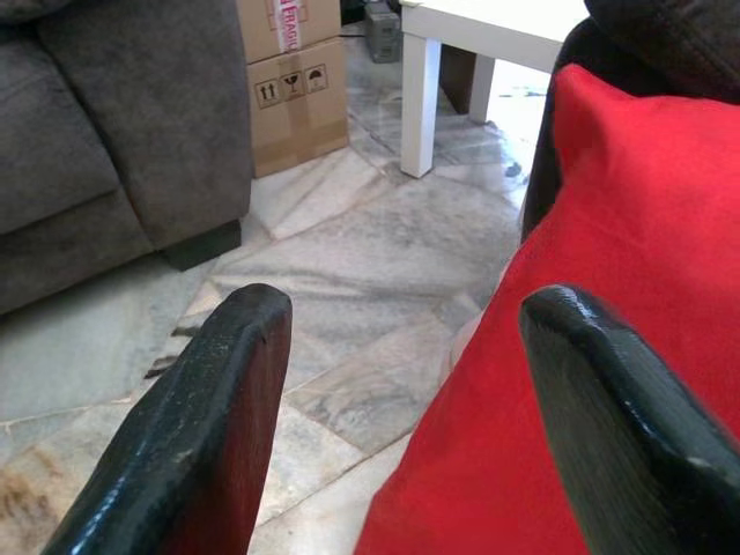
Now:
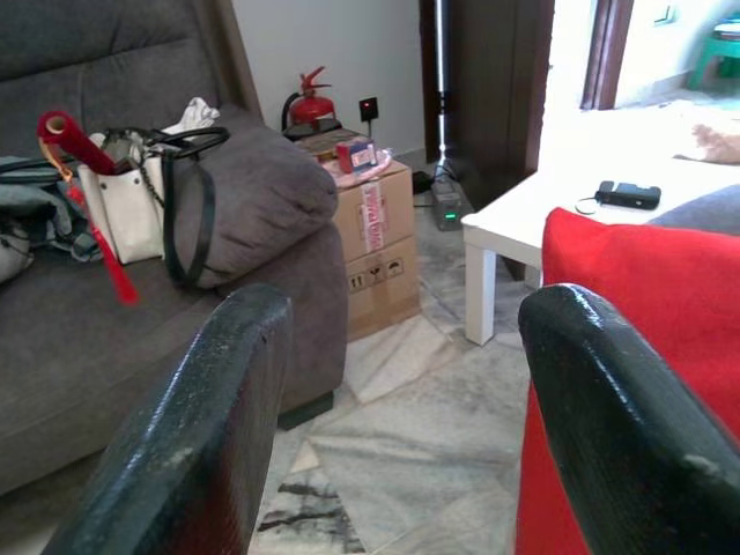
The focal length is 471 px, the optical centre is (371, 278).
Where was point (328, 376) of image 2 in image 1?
[230, 198]
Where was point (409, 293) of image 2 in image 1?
[336, 116]
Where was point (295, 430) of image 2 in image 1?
[194, 270]
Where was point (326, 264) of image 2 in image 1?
[213, 22]
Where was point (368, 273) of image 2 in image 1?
[282, 82]
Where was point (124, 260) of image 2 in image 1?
out of view
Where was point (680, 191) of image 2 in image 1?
out of view
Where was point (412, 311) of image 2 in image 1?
[338, 143]
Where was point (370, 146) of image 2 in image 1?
out of view
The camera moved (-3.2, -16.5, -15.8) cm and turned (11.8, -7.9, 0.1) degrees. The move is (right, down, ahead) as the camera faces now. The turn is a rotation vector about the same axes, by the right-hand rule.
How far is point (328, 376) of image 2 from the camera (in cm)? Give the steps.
Match in image 1: (230, 198)
Lens distortion: small
Without the rotation = (230, 198) rotated by (-11.8, 7.9, -0.1) degrees = (300, 297)
Shift in y = 297 − 376 = -79 px
Pixels from centre = 297 − 278 = 19 px
Depth = (focal length × move down − pixels from centre × move ahead) ÷ shift = (471 × (-16.5) − 19 × (-15.8)) ÷ (-79) = (-7771.5 − (-300.2)) ÷ (-79) = -7471.3 ÷ (-79) = 94.6 cm
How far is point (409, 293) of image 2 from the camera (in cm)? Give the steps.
Match in image 1: (336, 116)
Lens distortion: small
Without the rotation = (336, 116) rotated by (-11.8, 7.9, -0.1) degrees = (401, 219)
Shift in y = 219 − 293 = -74 px
Pixels from centre = 219 − 278 = -59 px
Depth = (focal length × move down − pixels from centre × move ahead) ÷ shift = (471 × (-16.5) − (-59) × (-15.8)) ÷ (-74) = (-7771.5 − 932.2) ÷ (-74) = -8703.7 ÷ (-74) = 117.6 cm
